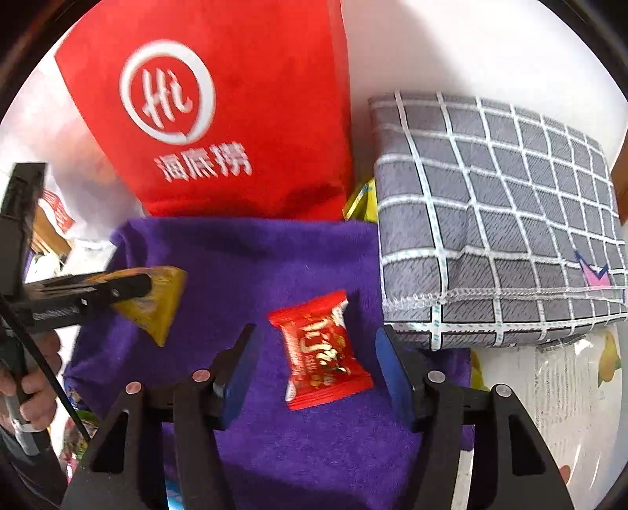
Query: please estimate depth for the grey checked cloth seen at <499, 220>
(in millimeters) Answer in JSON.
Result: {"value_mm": 138}
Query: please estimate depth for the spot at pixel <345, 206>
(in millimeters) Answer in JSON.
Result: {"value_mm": 192}
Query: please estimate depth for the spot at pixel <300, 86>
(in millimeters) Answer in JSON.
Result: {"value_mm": 106}
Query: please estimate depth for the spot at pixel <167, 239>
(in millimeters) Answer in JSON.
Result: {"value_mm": 220}
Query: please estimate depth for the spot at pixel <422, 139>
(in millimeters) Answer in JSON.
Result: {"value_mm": 171}
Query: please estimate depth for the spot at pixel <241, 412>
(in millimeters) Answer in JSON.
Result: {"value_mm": 143}
